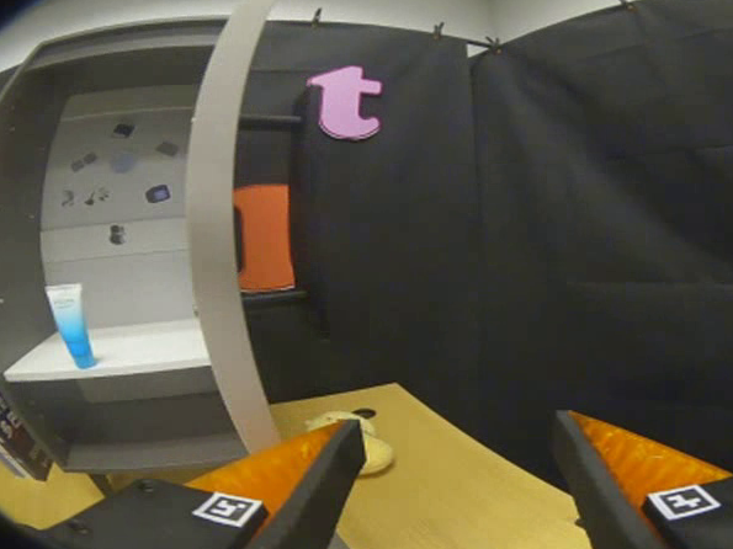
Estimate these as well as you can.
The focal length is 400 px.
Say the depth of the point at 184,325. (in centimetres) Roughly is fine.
~71 cm.
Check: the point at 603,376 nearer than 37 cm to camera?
Nope.
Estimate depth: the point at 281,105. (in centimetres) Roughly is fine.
~108 cm.
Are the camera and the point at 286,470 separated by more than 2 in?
Yep.
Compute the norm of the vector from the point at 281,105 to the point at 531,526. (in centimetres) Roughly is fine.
~128 cm.
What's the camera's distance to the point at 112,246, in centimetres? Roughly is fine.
~69 cm.
